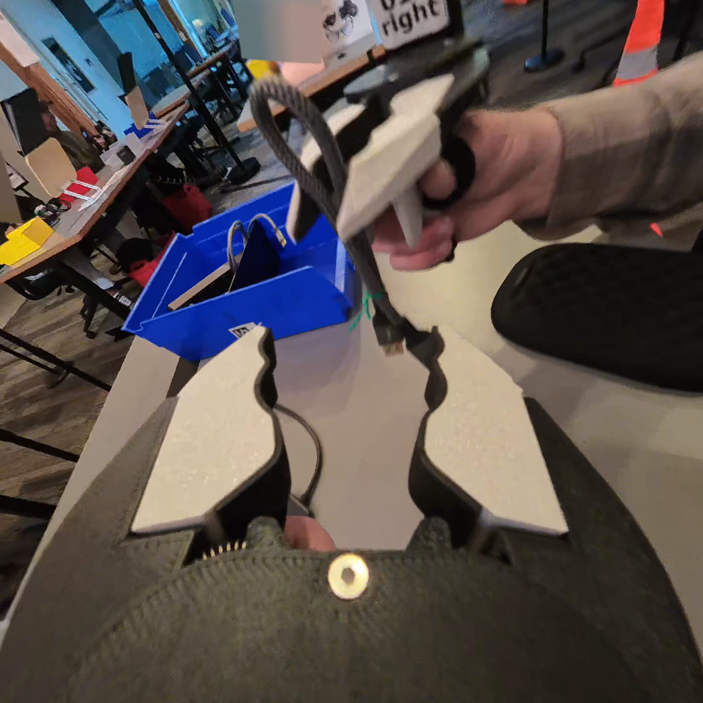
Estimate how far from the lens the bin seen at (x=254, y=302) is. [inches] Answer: I'd say 14.6 in.
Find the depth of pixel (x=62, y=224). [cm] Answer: Around 202.4 cm.
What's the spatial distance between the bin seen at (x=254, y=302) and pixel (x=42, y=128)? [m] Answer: I get 2.564 m.
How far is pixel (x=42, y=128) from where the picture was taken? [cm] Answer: 186.2 cm or so.
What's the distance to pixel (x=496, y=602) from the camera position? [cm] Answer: Maybe 4.6 cm.
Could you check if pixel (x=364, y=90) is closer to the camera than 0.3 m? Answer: Yes.
